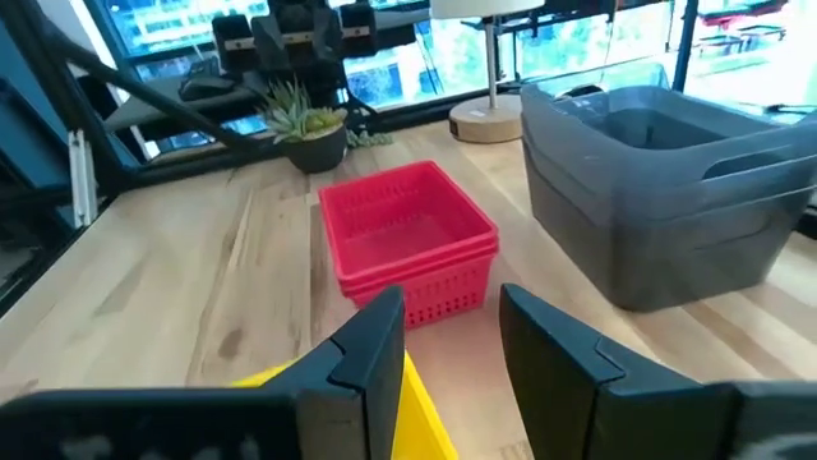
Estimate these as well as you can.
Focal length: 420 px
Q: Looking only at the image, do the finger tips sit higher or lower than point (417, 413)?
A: higher
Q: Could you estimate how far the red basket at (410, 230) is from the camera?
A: 16.4 inches
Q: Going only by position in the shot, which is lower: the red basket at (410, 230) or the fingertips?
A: the fingertips
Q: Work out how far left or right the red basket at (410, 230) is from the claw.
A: 0.6 inches left
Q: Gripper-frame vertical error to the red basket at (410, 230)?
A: 3.5 inches down
